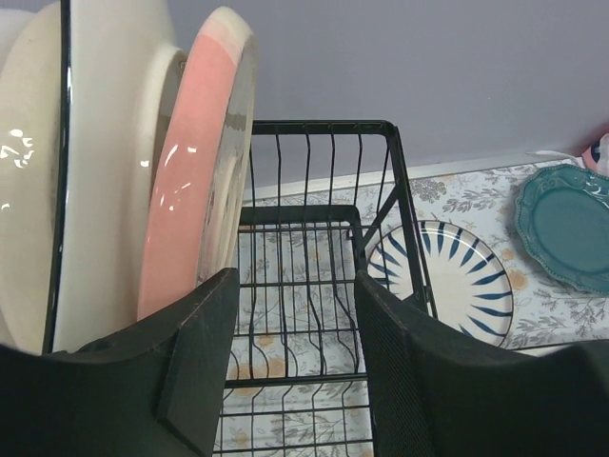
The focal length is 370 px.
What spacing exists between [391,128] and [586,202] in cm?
44.6

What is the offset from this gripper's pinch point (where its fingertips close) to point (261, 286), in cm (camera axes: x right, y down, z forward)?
(-4.5, 5.2, 33.1)

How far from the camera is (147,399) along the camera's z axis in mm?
64

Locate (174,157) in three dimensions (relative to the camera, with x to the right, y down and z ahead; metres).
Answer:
(-0.038, -0.023, 0.116)

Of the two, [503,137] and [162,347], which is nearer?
[162,347]

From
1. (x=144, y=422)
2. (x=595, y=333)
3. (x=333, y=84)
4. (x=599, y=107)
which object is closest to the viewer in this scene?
(x=144, y=422)

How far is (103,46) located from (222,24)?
44 mm

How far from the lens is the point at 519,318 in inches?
19.85

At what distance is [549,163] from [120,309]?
0.681 meters

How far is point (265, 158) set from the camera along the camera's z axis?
1.637 ft

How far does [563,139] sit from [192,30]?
0.595 meters

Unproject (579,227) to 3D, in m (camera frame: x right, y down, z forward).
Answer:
(0.421, -0.007, 0.549)

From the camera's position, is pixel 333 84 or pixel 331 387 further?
pixel 331 387

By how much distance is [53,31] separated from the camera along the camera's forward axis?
0.137 m

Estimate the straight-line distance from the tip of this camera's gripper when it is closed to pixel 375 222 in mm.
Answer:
293

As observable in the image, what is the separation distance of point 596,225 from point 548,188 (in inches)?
3.36

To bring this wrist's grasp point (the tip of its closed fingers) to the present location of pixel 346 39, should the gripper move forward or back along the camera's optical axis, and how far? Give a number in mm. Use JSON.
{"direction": "forward", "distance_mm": 212}

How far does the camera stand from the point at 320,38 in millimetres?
356

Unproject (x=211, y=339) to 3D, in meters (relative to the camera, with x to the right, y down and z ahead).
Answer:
(-0.025, 0.031, 0.108)

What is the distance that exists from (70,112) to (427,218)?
509 mm

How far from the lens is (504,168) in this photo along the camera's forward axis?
593mm

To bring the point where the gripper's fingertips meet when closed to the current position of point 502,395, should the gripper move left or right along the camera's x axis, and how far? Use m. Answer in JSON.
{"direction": "right", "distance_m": 0.027}

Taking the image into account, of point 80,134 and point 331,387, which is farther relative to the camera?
point 331,387

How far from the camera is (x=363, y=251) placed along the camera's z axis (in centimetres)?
46.9

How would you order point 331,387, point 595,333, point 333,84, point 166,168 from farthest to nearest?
1. point 595,333
2. point 331,387
3. point 333,84
4. point 166,168

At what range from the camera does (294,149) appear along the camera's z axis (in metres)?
0.499

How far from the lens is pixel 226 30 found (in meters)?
0.134
